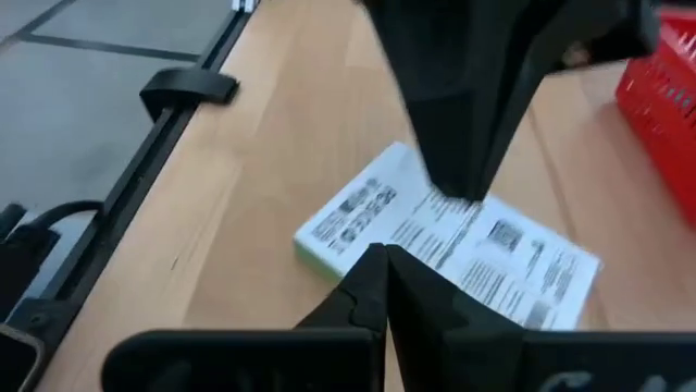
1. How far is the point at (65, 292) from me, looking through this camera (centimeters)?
Approx. 14.9 cm.
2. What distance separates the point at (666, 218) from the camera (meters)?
Approx. 0.197 m.
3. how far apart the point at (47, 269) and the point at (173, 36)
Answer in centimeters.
Approx. 190.2 cm.
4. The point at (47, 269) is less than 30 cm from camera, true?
Yep.
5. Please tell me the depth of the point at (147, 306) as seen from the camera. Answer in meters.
Approx. 0.149 m.
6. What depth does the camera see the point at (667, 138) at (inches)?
Approx. 8.3 in.
